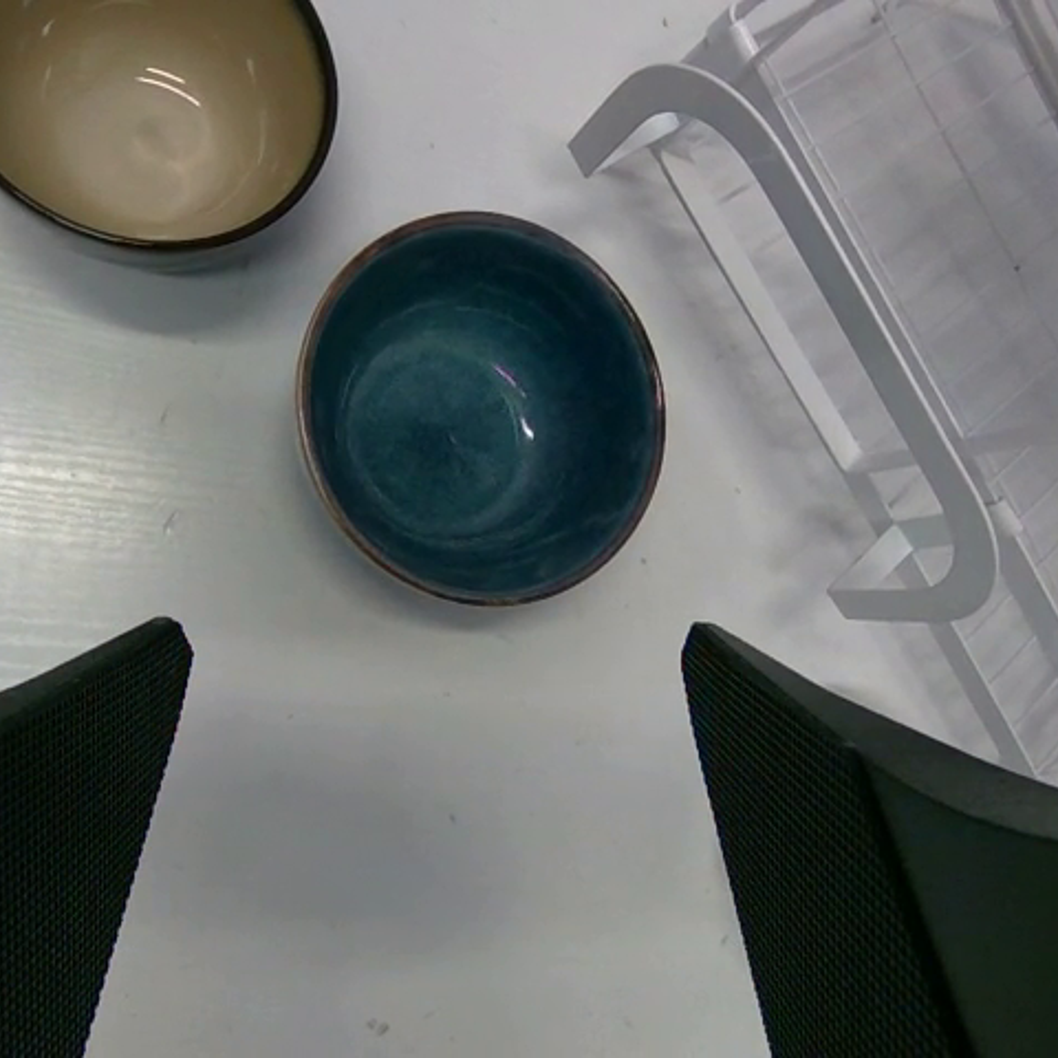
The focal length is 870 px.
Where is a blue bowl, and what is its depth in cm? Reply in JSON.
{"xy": [481, 402], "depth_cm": 36.5}
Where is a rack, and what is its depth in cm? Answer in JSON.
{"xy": [907, 186], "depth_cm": 47.9}
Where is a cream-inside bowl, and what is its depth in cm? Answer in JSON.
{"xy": [153, 122], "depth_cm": 32.2}
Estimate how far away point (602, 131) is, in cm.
31.3
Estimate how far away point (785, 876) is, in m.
0.102
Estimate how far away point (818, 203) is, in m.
0.255
